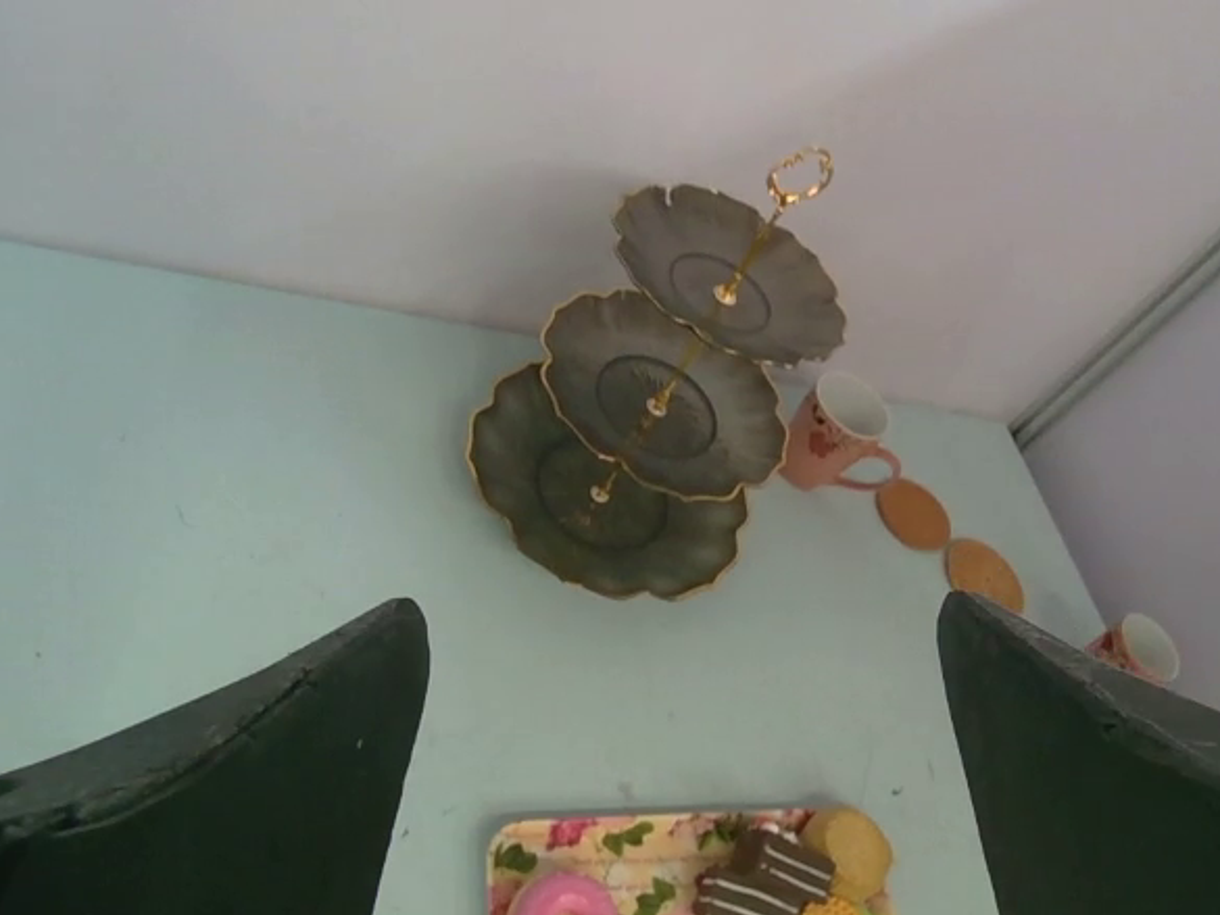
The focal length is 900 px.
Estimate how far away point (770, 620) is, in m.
0.775
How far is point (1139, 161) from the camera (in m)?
0.825
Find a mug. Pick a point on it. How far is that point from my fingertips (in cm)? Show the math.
Where the fingertips would meet: at (675, 609), depth ≈ 14.9 cm
Mug: at (841, 417), depth ≈ 86.0 cm
Ahead = object depth - fingertip depth = 86.0 - 14.9 = 71.1 cm
Right of the fingertips ≈ 14.7 cm
Down from the fingertips ≈ -9.9 cm
Distance = sqrt(ahead^2 + right^2 + down^2) = sqrt(71.1^2 + 14.7^2 + (-9.9)^2) = 73.3 cm
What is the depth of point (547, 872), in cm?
56.7
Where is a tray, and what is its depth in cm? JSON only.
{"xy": [643, 853], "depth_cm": 60.2}
